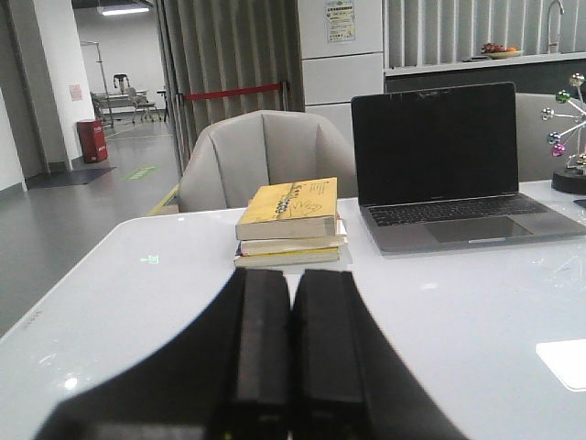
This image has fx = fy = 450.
**Does the spot at <437, 124> appear deeper in the image than the spot at <302, 144>?**
no

**Out of the spot at <228, 151> and the spot at <60, 285>, which one is the farther away? Reply in plain English.**
The more distant is the spot at <228, 151>.

**What distance separates the spot at <200, 230> from the camera? No need to be exact. Reply in plain English.**
It's 809 mm away.

**Estimate the camera's range to the spot at <483, 93>. No need to be exact. Reply in plain English.**
811 mm or so.

**Find the depth of the spot at <129, 359>. No need to be exact. Reply in plain English.**
Approximately 459 mm.

**how far is the spot at <483, 93> from the spot at <129, 359> in real life
No need to be exact. Reply in plain English.**
Roughly 710 mm.

